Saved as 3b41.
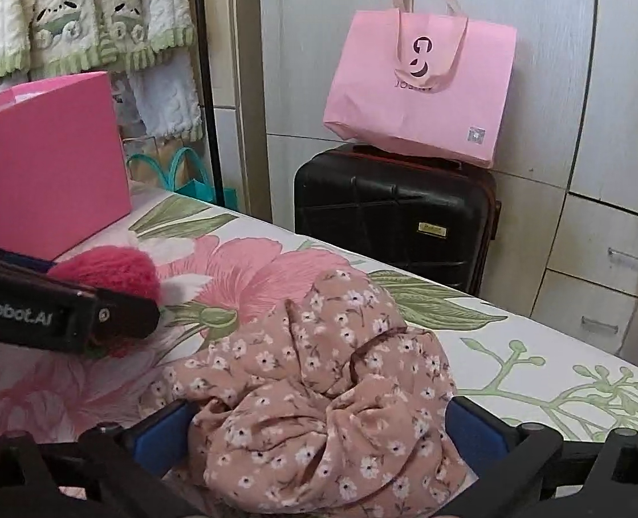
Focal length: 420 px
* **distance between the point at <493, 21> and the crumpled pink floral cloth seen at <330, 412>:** 32 in
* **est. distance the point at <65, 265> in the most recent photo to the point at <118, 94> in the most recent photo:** 52 in
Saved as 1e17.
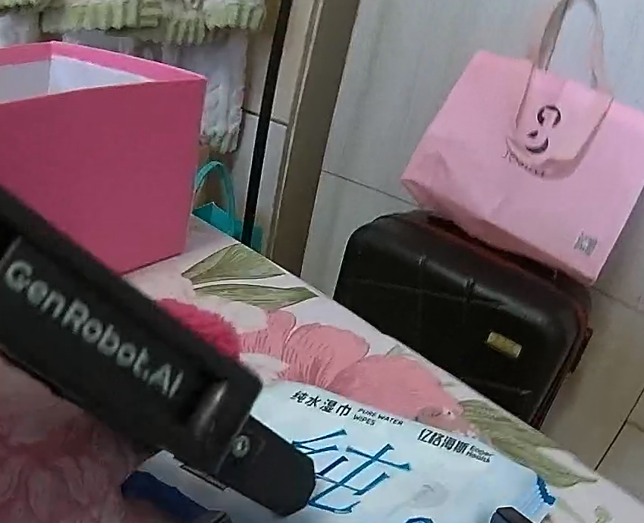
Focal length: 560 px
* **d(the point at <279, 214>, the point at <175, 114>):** 40 in
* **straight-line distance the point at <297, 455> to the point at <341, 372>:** 5 in
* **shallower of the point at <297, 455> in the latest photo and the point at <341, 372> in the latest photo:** the point at <297, 455> in the latest photo
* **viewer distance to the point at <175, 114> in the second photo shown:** 11 in
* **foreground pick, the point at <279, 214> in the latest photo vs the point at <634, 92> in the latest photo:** the point at <634, 92> in the latest photo
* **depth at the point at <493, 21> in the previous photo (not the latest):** 26 in
